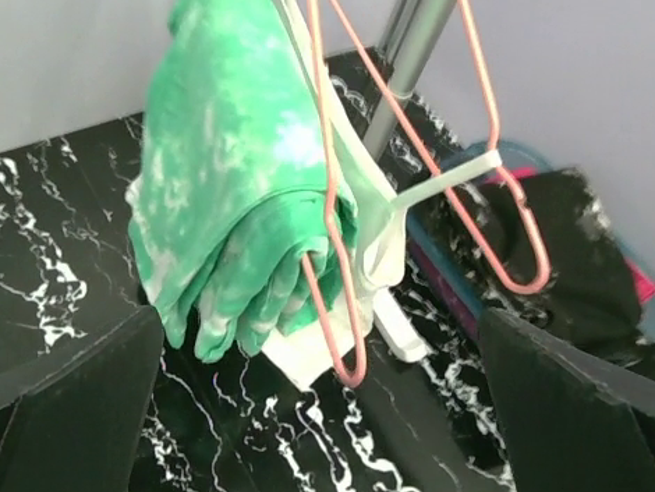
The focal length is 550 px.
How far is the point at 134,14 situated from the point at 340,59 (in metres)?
0.36

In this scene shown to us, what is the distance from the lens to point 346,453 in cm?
55.8

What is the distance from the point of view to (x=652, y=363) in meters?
0.60

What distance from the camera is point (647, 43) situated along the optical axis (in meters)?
0.59

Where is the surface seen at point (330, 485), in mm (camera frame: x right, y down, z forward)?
(4, 239, 538)

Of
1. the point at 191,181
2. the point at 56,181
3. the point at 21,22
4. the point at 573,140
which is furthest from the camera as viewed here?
the point at 573,140

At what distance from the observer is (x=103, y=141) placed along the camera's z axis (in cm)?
67.7

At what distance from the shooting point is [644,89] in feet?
2.01

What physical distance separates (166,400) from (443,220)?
0.36 m

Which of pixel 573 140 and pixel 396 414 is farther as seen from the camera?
pixel 573 140

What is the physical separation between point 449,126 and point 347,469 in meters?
0.54

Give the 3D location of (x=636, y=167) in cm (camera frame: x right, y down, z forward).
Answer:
(37.4, -9.5, 65.1)

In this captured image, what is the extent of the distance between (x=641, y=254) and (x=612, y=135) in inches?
6.16

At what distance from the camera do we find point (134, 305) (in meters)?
0.58

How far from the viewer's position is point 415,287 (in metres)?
0.68

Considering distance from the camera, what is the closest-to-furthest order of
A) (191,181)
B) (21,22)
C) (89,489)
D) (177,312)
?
(89,489)
(191,181)
(177,312)
(21,22)

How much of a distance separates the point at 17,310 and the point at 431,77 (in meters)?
0.66

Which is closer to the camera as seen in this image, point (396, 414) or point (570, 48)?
point (396, 414)

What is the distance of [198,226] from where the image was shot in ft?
1.16

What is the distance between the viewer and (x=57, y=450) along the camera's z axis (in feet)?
0.29

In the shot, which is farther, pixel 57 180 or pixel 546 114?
pixel 546 114

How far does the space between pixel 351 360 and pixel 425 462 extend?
13.3 centimetres

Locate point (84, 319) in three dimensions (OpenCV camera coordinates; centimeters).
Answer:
(-25.2, 7.7, 56.1)
